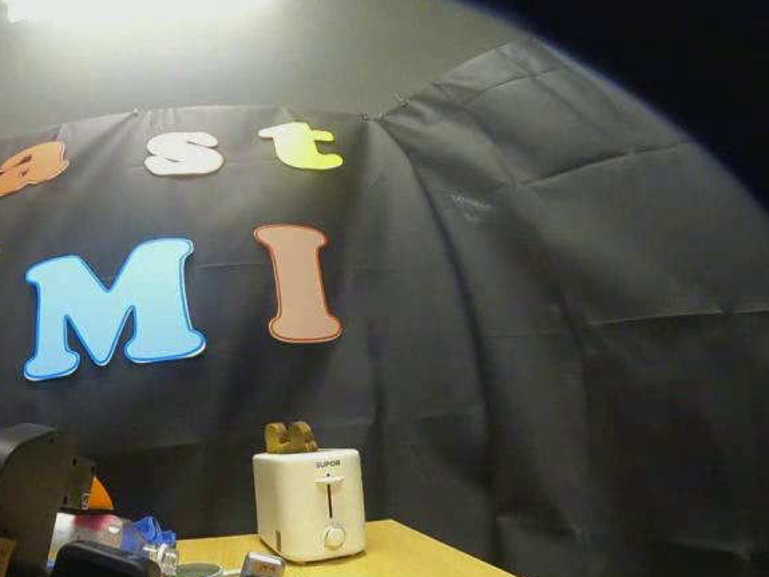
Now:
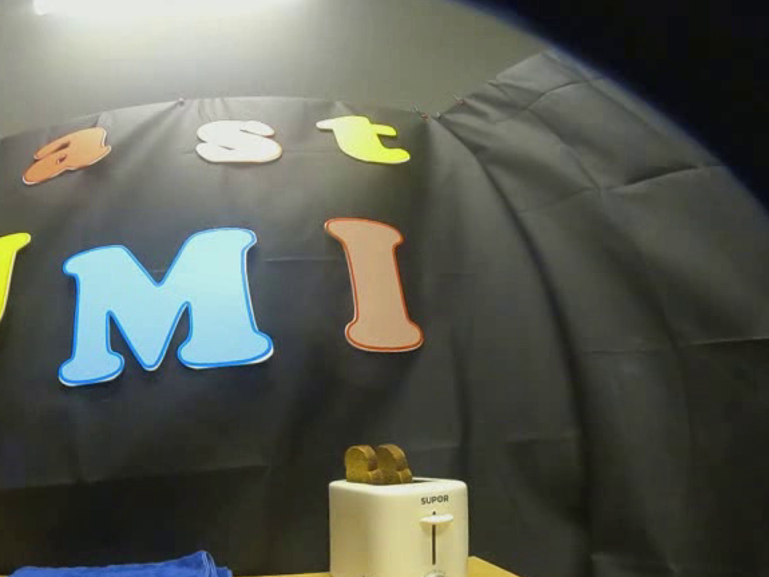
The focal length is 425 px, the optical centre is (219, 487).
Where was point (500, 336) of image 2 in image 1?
[414, 325]
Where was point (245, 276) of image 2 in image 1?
[182, 281]
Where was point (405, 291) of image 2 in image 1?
[326, 288]
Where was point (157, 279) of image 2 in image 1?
[106, 285]
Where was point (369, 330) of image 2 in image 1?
[291, 324]
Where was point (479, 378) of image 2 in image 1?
[393, 363]
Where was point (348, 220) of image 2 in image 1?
[276, 226]
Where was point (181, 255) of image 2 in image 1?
[127, 263]
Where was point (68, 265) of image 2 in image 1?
[30, 274]
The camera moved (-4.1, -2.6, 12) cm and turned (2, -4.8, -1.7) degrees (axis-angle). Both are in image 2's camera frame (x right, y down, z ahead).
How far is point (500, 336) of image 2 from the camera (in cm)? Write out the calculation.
Match in image 1: (414, 325)
Lens distortion: too large to triangulate
Depth ≈ 61.4 cm
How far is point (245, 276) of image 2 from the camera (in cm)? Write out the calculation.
Match in image 1: (182, 281)
Lens distortion: too large to triangulate
Depth ≈ 65.9 cm
